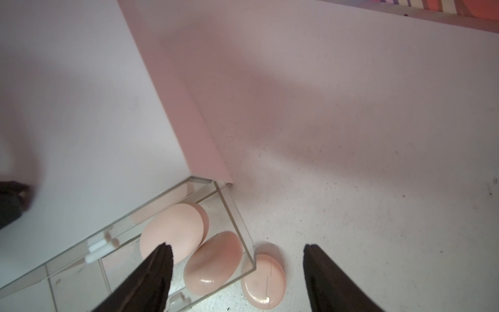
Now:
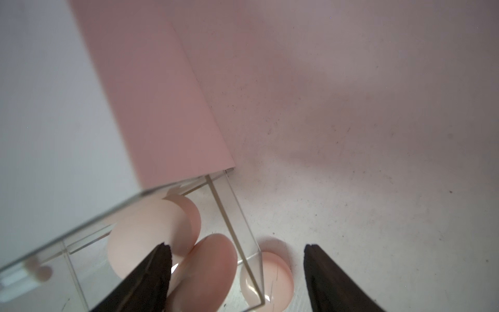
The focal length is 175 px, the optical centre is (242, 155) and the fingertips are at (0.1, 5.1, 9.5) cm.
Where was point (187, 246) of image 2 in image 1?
[197, 244]
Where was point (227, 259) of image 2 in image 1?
[233, 250]
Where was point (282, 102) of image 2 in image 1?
[268, 132]
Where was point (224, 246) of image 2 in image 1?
[231, 240]
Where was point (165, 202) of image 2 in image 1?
[186, 206]
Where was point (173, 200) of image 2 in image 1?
[191, 204]
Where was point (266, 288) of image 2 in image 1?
[262, 283]
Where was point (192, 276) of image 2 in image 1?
[203, 265]
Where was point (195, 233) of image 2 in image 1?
[204, 234]
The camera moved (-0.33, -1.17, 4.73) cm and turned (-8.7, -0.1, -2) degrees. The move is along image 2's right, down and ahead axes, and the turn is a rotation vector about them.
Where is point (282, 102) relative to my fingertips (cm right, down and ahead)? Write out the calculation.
In image 1: (268, 132)
Lens distortion: small, but non-square pixels can throw off triangulation
Depth by eye: about 17.4 cm
Right of the camera: about 4.0 cm
Down from the camera: about -5.0 cm
Offset = (right, down, depth) - fingertips = (4.0, -5.0, 17.4) - (0.1, 5.1, 9.5) = (3.9, -10.1, 7.9) cm
If I closed now, would that point be between the fingertips? no
